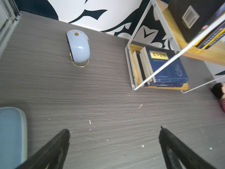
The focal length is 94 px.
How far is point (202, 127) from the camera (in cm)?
41.0
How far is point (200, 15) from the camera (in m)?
0.190
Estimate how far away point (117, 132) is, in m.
0.281
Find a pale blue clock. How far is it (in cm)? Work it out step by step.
Position in the image: (78, 47)
Edge pixels: (69, 50), (89, 46)
Size in the image = √((89 − 69)² + (50 − 46)²) = 20 px
Physical size ≈ 5.4 cm
Depth = focal length × physical size / size in the image = 94 × 5.4 / 20 = 25.4 cm
